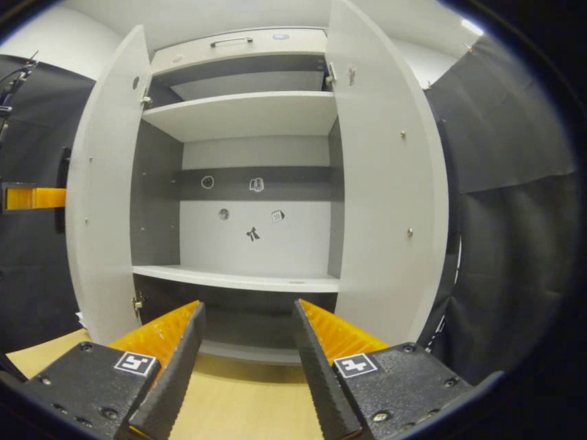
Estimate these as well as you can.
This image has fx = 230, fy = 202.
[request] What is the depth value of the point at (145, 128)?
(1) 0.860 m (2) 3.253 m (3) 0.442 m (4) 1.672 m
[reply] 3
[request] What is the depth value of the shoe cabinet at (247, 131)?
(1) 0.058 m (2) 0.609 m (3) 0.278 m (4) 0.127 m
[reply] 2
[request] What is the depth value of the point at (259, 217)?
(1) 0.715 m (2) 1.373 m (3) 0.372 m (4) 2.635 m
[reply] 1
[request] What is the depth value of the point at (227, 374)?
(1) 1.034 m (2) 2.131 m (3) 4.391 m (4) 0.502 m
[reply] 4
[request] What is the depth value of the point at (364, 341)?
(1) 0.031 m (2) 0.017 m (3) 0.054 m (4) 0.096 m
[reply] 4
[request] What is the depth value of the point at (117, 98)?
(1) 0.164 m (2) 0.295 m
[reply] 2
